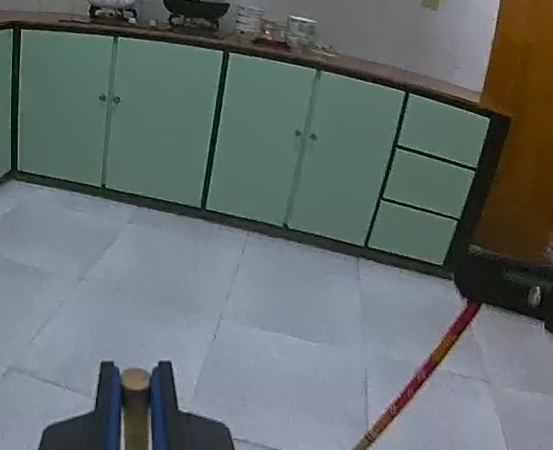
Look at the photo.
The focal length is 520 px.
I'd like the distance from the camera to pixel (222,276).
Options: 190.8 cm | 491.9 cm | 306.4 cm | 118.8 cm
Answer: 190.8 cm
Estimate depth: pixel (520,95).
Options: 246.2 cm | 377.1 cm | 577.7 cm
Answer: 246.2 cm
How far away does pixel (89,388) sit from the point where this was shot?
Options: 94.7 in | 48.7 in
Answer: 48.7 in
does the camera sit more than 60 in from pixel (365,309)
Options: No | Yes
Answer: Yes
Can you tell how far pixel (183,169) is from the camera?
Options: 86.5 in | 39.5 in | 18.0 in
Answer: 86.5 in
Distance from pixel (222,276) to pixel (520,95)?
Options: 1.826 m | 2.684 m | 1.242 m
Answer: 1.826 m
